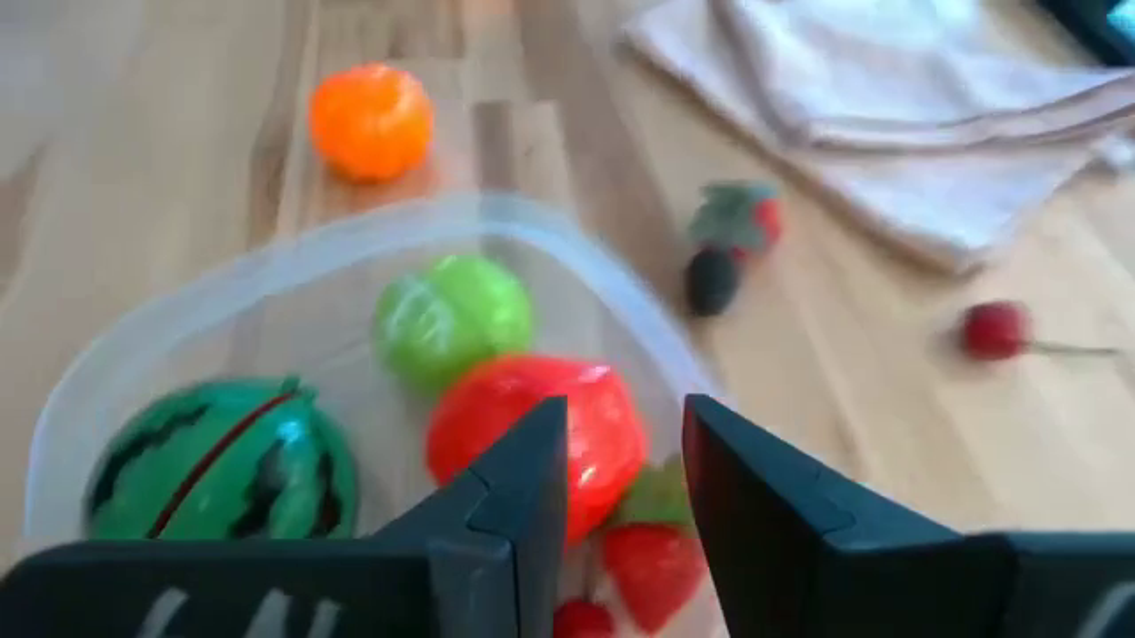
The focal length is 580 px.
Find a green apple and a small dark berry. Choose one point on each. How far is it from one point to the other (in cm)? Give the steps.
Green apple: pixel (454, 309), depth ≈ 17.4 cm
Small dark berry: pixel (712, 272), depth ≈ 22.8 cm
Gap in the image plane ≈ 9.1 cm
Depth gap = 22.8 − 17.4 = 5.4 cm
Total distance = √(gap in the image plane² + depth gap²) = √(9.1² + 5.4²) = 10.6 cm
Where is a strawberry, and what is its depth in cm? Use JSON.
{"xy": [651, 555], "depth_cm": 15.3}
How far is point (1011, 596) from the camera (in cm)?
3.6
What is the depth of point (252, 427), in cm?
13.0
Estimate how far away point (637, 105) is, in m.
0.309
